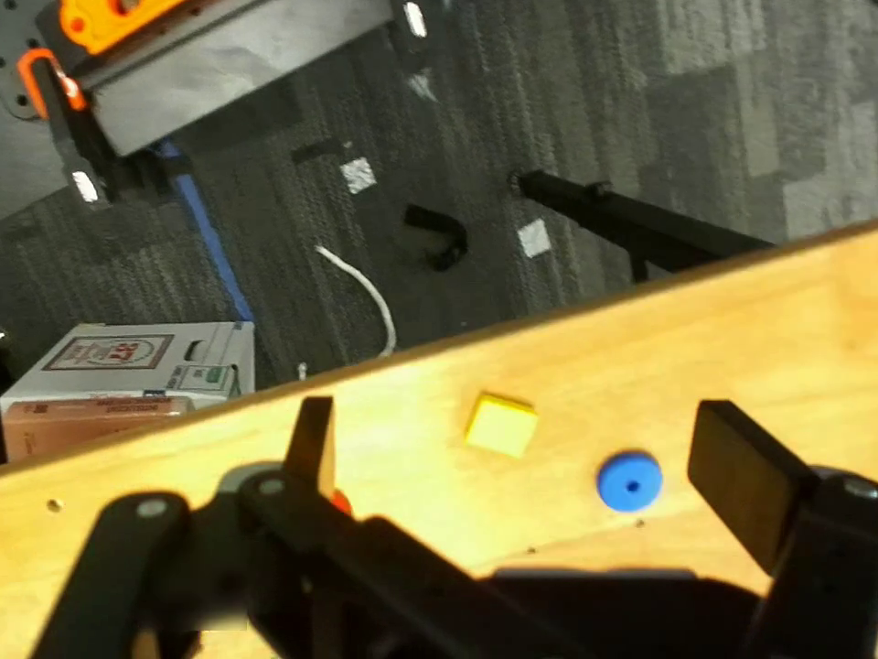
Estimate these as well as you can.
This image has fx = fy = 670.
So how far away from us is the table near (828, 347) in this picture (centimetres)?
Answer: 37.1
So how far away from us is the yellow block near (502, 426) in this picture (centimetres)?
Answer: 36.8
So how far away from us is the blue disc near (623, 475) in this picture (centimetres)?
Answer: 38.5
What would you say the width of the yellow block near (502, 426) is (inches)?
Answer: 1.4
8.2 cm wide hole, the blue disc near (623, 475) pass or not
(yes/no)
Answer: yes
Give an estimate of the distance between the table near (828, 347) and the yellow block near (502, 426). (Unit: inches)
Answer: 7.3
